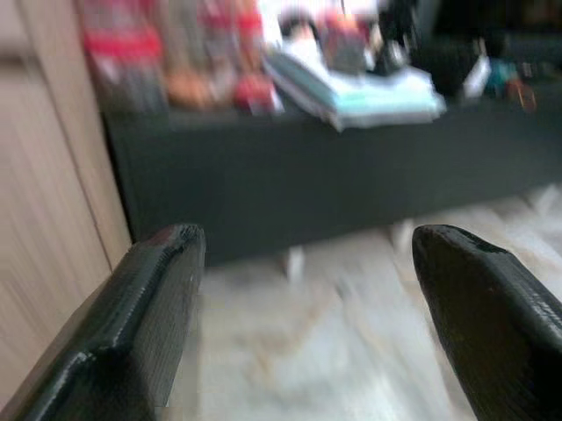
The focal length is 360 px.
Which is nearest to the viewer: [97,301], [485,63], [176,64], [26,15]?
[97,301]

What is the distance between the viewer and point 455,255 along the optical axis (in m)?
0.080

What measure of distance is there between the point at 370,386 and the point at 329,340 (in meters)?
0.130

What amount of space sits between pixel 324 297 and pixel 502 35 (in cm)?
79.9

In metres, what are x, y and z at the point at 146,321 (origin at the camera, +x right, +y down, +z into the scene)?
(-0.023, 0.020, 0.061)

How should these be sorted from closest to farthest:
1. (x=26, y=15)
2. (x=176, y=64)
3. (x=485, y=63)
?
(x=26, y=15)
(x=176, y=64)
(x=485, y=63)

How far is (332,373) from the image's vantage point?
0.787 m

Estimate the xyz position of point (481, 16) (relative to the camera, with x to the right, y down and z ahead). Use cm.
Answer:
(49.8, -47.6, 88.6)

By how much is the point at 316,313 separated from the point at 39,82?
0.766m

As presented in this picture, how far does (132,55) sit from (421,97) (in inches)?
18.49

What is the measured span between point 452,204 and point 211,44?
69.5 centimetres

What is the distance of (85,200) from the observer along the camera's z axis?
1.180 ft

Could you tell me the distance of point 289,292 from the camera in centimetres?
93.7

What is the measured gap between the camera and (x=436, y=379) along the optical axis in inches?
31.01

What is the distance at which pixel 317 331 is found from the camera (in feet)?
2.808

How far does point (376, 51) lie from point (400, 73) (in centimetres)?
5.9

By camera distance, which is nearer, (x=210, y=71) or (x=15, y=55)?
(x=15, y=55)

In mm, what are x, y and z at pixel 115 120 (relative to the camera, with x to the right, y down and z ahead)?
(-231, -119, 493)

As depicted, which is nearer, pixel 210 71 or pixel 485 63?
pixel 210 71

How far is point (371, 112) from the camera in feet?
1.949

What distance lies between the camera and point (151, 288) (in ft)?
0.210

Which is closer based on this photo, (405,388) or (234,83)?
(234,83)

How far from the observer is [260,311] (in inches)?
34.85
